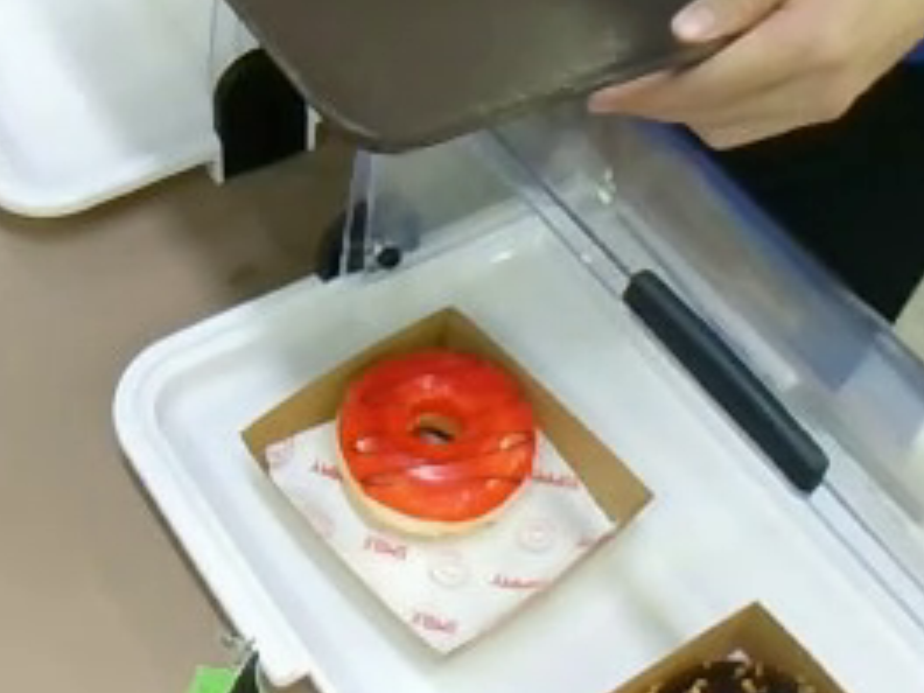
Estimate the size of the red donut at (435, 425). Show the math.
Physical size ≈ 8.6 cm
Edge pixels: (341, 442), (533, 442)
Size in pixels = 533 - 341 = 192 px
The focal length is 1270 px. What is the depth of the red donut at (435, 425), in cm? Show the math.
Depth = focal length × physical size / size in pixels = 1270 × 8.6 / 192 = 56.9 cm
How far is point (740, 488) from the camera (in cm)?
61.4
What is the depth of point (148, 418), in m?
0.553
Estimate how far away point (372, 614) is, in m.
0.532
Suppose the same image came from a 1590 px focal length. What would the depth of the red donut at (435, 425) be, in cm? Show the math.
Depth = focal length × physical size / size in pixels = 1590 × 8.6 / 192 = 71.2 cm
